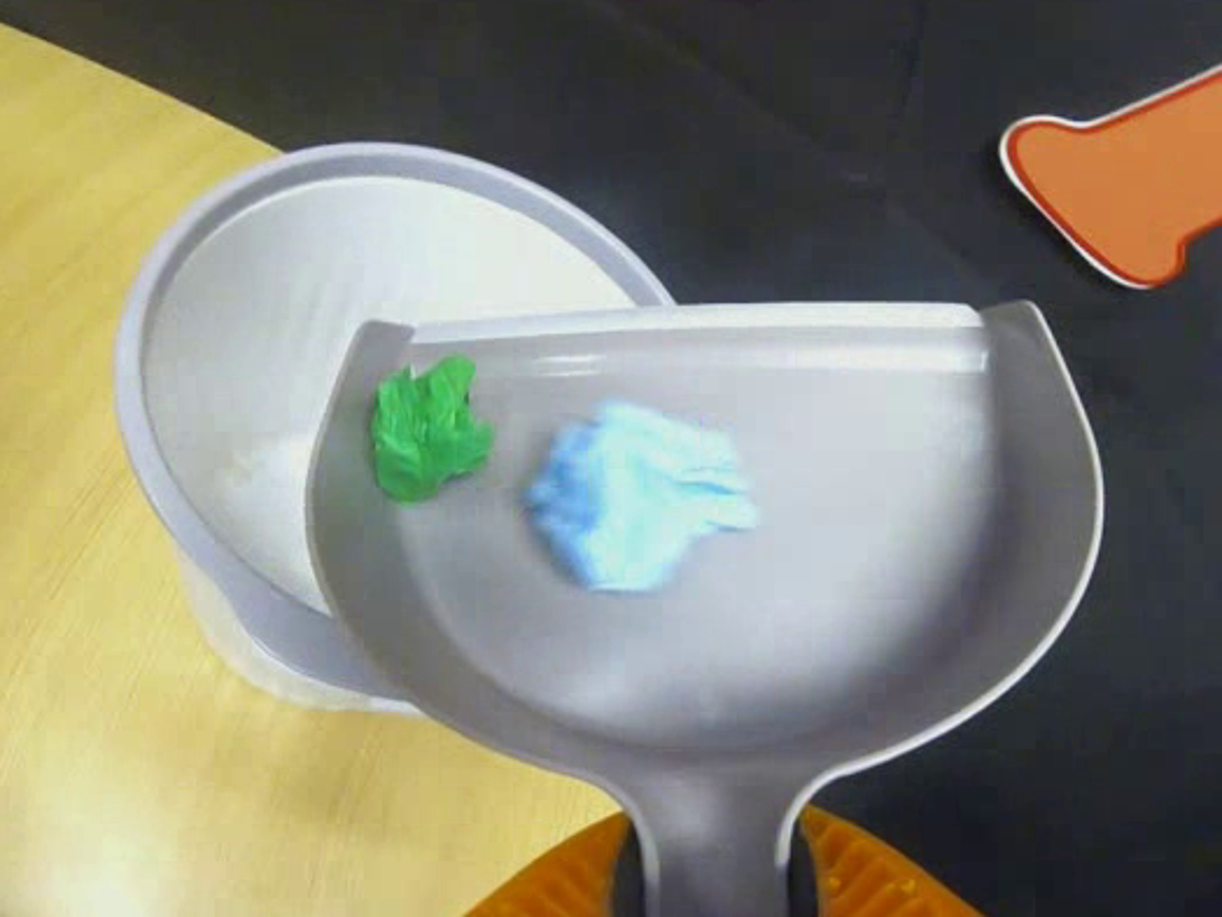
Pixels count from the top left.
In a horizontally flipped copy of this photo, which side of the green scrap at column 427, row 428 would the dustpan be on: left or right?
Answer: left
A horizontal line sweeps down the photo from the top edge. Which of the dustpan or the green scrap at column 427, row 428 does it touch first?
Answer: the green scrap
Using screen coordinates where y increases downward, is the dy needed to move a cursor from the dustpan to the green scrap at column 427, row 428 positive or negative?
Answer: negative
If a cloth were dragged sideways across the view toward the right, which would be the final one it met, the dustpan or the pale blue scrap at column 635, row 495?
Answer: the dustpan
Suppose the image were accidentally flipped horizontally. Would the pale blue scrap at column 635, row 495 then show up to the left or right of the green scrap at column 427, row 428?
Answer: left
